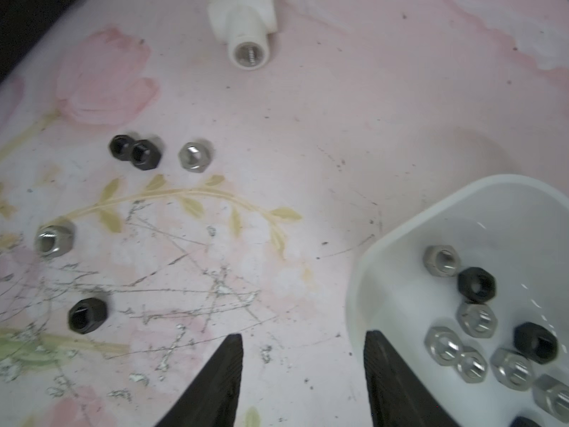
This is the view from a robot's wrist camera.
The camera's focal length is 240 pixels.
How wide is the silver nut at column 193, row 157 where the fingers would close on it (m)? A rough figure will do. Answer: approx. 0.03 m
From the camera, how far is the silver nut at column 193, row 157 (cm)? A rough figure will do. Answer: approx. 23 cm
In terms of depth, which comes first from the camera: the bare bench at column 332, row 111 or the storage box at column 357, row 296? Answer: the storage box
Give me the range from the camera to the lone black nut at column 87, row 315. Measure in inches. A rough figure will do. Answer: approx. 8 in
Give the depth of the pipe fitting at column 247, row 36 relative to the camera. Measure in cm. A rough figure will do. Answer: approx. 23 cm
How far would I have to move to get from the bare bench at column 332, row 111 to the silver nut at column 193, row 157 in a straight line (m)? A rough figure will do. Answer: approx. 0.14 m
